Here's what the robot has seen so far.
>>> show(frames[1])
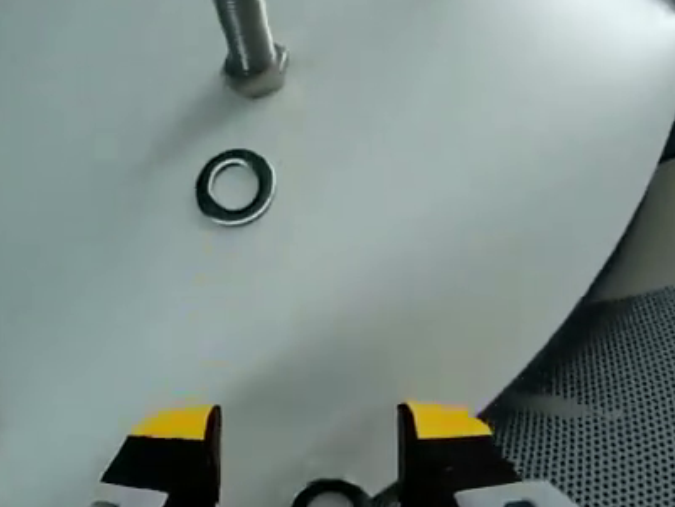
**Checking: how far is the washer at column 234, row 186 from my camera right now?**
0.152 metres

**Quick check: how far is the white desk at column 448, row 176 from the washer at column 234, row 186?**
0.098 metres

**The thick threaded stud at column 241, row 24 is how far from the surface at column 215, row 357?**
0.138 metres

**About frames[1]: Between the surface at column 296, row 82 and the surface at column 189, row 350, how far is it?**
0.137 metres

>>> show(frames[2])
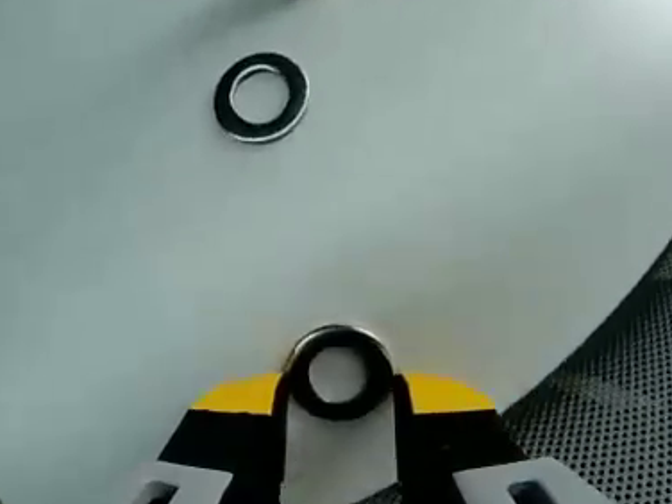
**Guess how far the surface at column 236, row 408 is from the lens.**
0.086 metres

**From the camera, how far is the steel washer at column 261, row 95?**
0.133 metres

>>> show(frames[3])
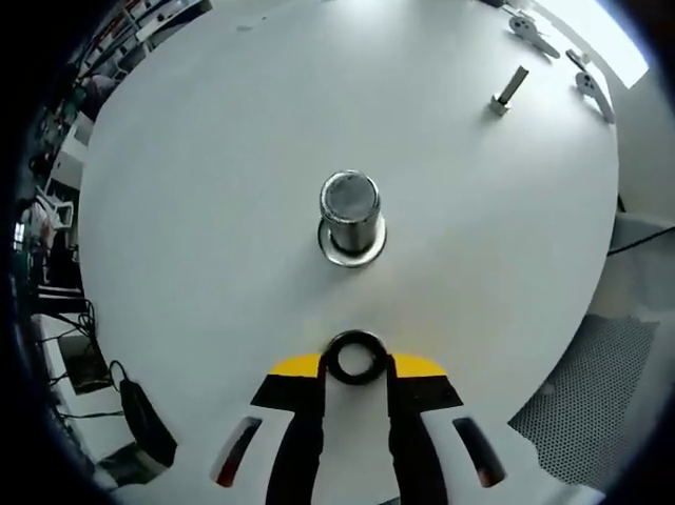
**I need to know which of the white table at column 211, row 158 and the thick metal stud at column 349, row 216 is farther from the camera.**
the white table

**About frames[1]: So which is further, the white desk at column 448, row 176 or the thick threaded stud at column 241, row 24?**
the white desk

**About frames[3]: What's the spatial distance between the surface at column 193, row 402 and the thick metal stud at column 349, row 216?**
0.199 metres

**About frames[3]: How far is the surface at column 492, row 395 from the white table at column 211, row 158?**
0.291 metres

